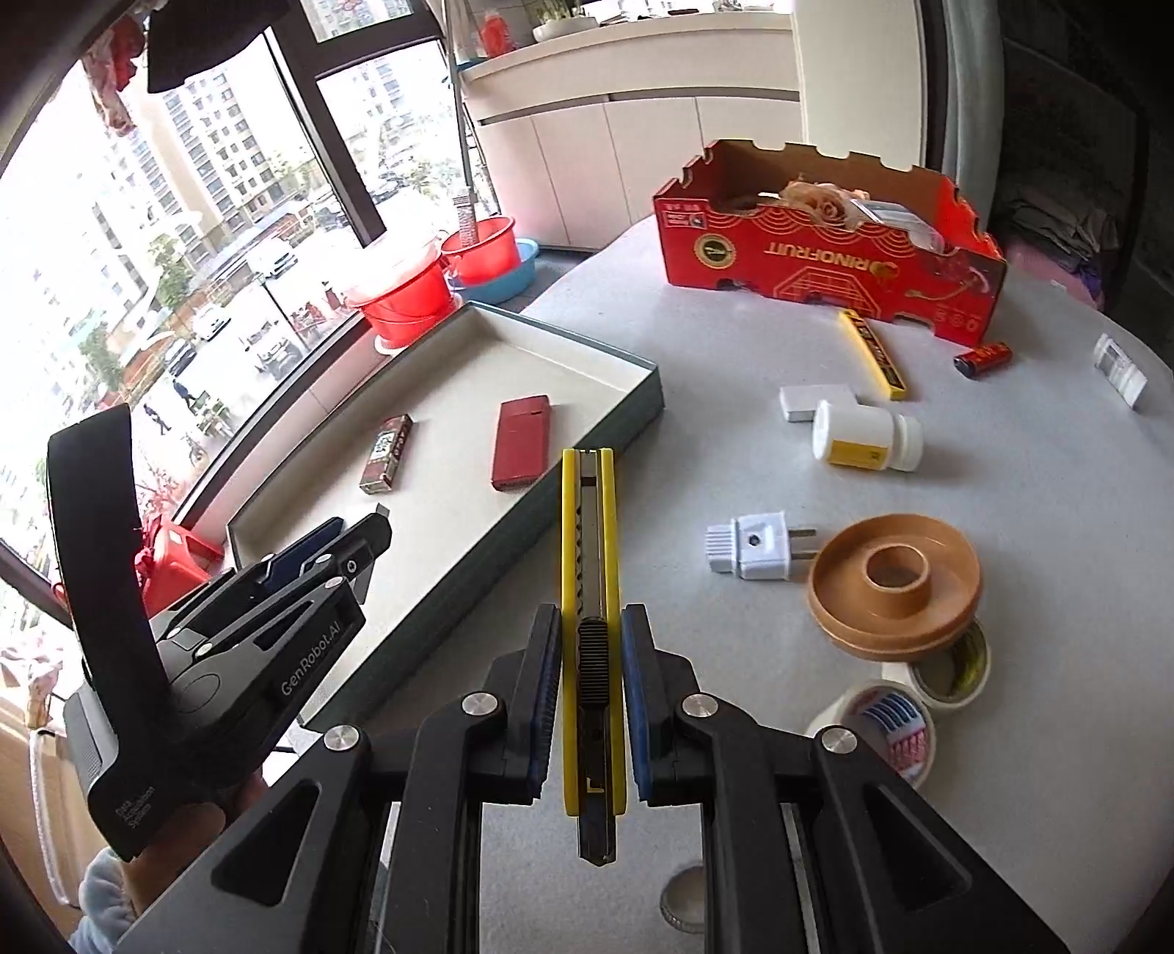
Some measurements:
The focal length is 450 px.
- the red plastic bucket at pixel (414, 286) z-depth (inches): 46
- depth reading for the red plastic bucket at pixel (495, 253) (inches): 53
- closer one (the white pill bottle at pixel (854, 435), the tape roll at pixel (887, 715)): tape roll
